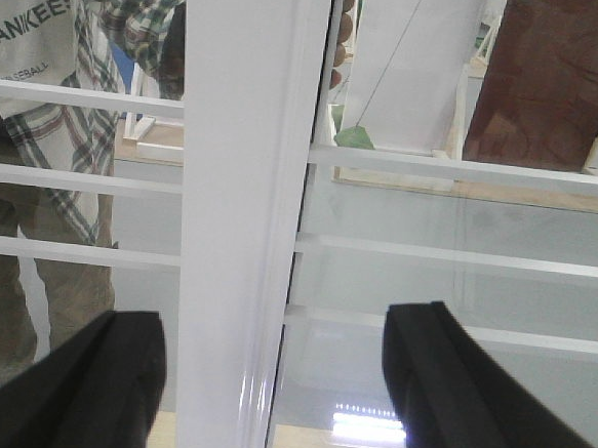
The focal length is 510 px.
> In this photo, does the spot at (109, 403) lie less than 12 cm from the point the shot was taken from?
yes
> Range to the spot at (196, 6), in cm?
27.1 cm
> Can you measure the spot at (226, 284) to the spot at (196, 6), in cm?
18.6 cm
